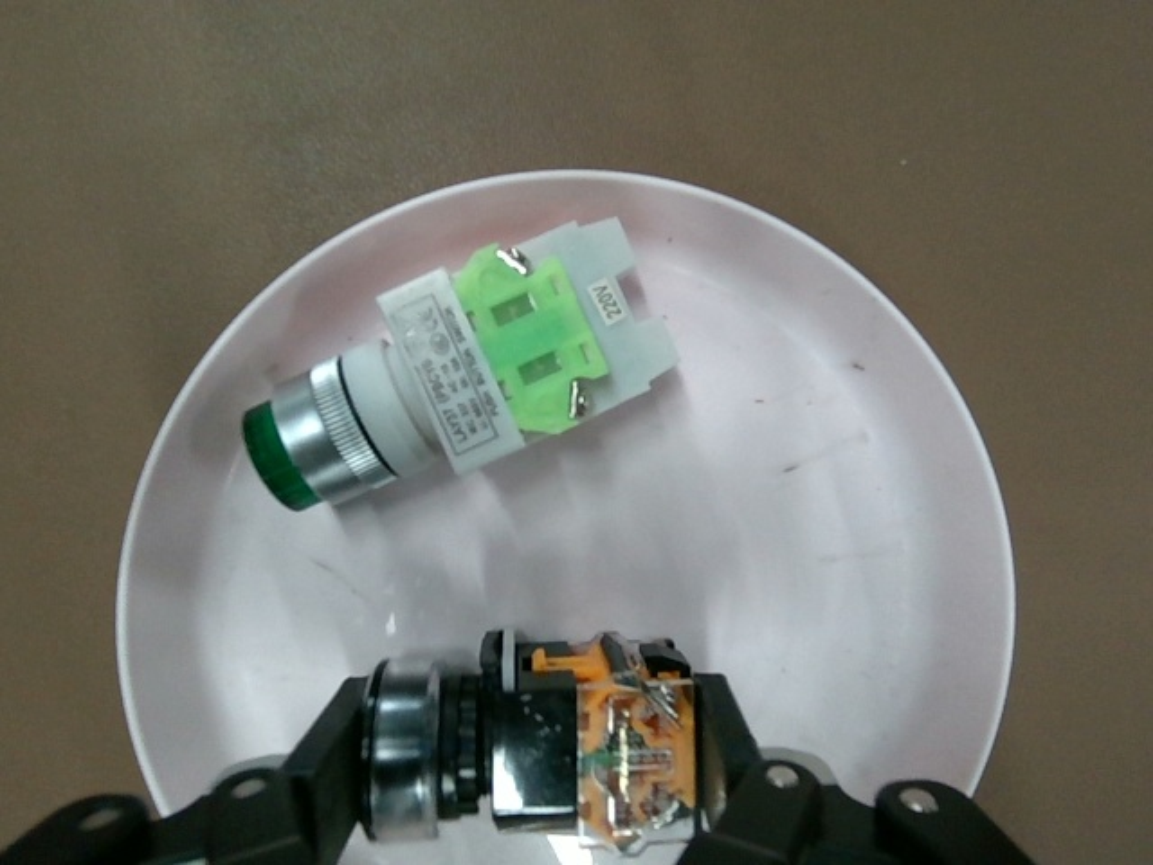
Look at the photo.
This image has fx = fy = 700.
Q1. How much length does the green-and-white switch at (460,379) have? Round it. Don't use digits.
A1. Eight centimetres.

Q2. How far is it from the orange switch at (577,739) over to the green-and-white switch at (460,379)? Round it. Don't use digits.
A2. Seven centimetres.

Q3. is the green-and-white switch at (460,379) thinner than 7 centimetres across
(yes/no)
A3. Yes.

